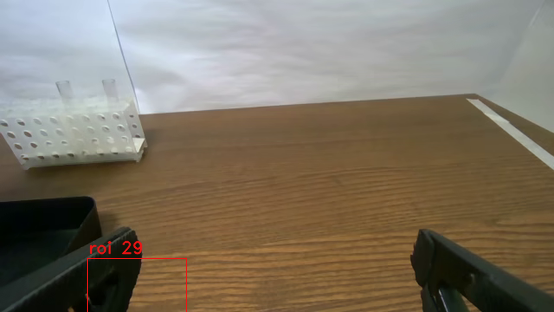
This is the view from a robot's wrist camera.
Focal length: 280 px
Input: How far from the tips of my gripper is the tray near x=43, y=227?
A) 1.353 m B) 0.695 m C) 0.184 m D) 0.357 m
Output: D
